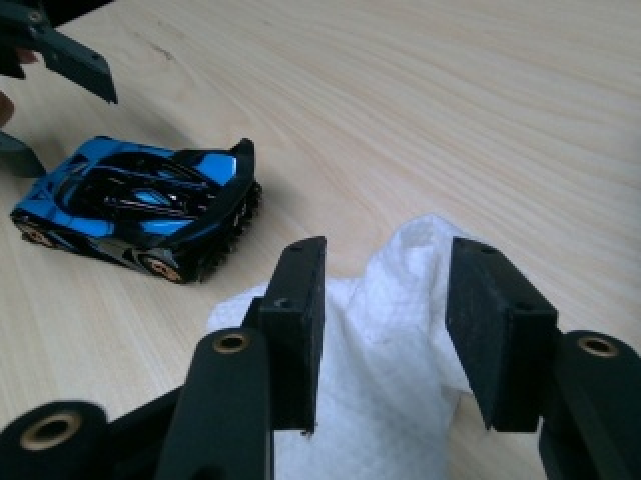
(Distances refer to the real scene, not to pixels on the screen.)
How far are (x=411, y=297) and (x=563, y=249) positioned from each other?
0.071 meters

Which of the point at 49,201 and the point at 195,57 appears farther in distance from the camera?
the point at 195,57

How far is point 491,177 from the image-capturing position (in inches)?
7.98

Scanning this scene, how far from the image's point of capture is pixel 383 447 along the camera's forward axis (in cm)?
12.9

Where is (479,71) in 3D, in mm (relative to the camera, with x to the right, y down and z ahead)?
(97, -103, 258)

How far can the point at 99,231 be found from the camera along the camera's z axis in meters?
0.205

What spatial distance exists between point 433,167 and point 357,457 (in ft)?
0.461

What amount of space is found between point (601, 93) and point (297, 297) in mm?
230

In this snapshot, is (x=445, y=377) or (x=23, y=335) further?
(x=23, y=335)

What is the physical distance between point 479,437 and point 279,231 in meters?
0.124

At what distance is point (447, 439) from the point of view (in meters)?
0.137

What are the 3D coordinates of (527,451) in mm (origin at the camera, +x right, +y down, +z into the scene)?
(64, 65, 130)

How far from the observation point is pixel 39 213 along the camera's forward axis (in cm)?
22.3

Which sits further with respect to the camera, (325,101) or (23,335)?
(325,101)

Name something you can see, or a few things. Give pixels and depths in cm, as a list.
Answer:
- crumpled wipe (369,399): 13.7 cm

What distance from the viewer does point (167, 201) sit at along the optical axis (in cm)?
20.1

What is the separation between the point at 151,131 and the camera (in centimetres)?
29.8

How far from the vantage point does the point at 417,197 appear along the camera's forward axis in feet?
0.674
